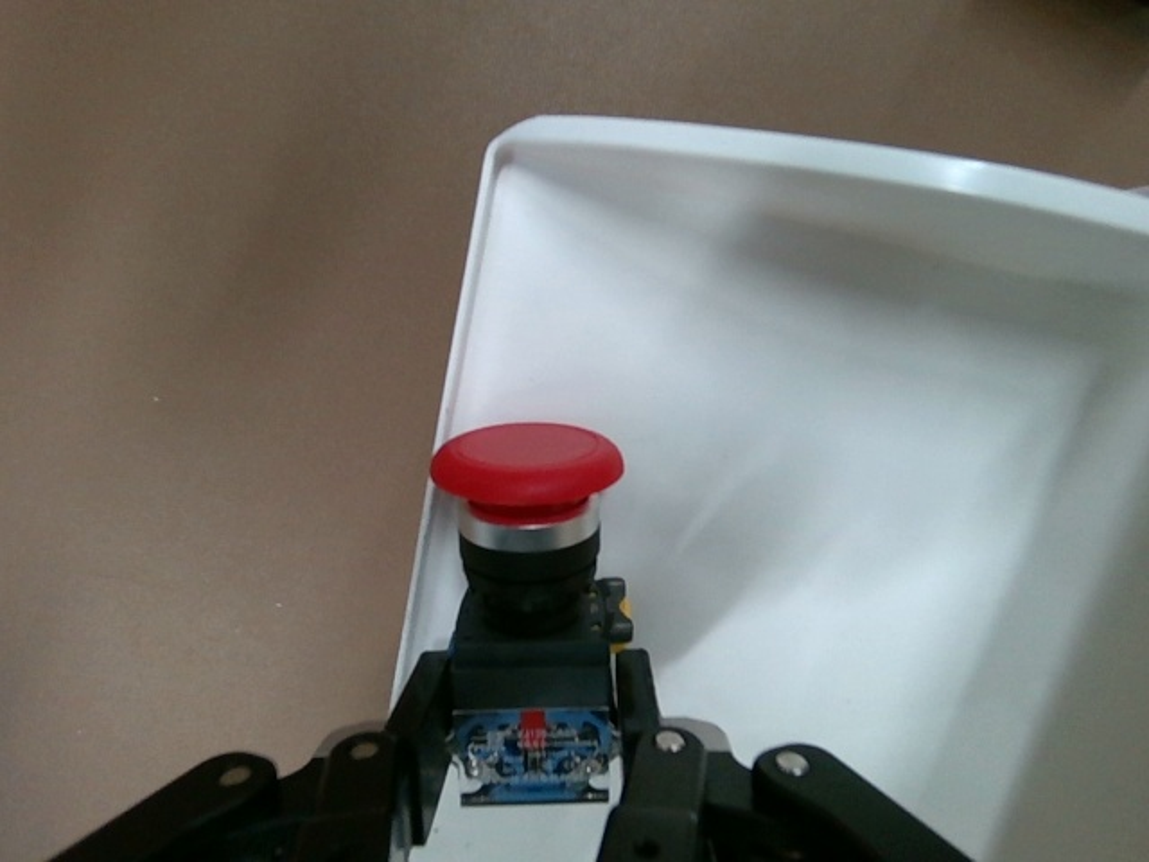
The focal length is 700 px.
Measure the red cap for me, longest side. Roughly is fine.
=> About 4 cm, I think.
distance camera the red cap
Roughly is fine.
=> I'd estimate 13 cm.
